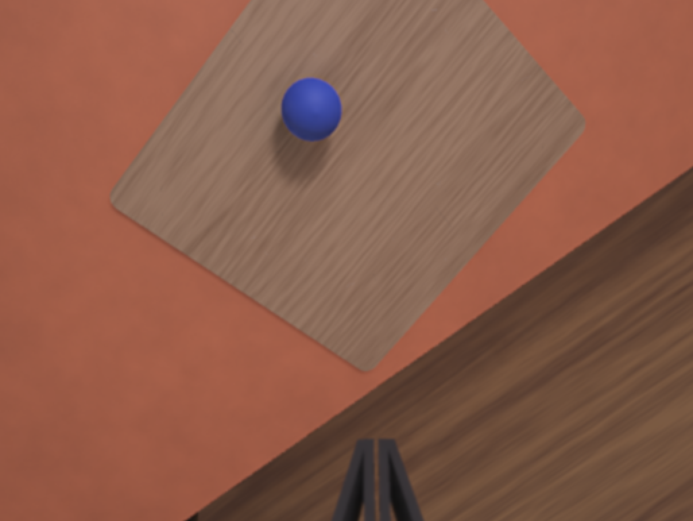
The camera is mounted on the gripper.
[INFO] deeper object, the ball @ x=312, y=110 vs the point at x=583, y=478: the point at x=583, y=478
[INFO] lens-to-point at x=395, y=401 distance: 94 centimetres
[INFO] depth reading for the point at x=72, y=168: 40 centimetres
[INFO] range delta the point at x=477, y=362 minus the point at x=464, y=163: 45 centimetres
[INFO] the point at x=395, y=401 ↔ the ball @ x=312, y=110 distance: 66 centimetres
